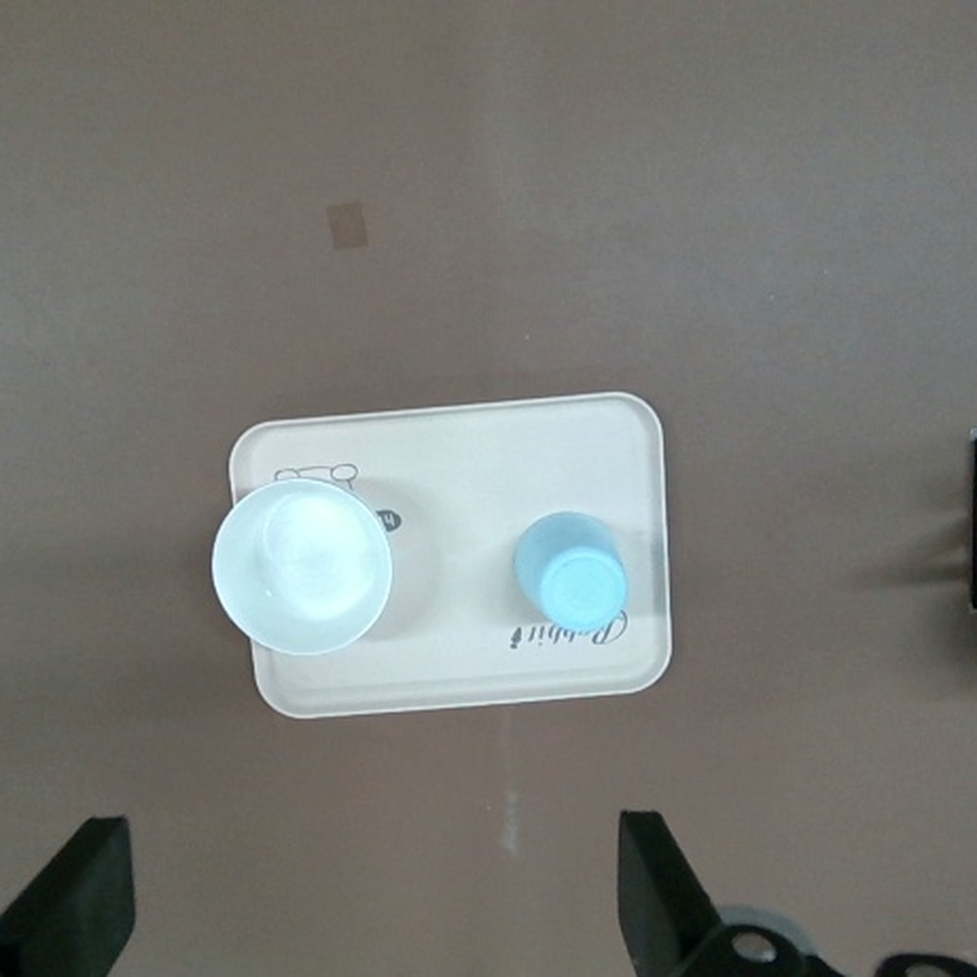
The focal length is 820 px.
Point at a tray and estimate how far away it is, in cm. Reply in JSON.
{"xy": [454, 477], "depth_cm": 58.6}
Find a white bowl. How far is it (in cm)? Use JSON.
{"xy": [304, 552], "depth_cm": 58.0}
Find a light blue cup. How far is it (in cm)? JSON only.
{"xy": [566, 562], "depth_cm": 50.4}
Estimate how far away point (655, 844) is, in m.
0.133
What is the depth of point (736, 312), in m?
0.567
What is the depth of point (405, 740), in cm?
61.9
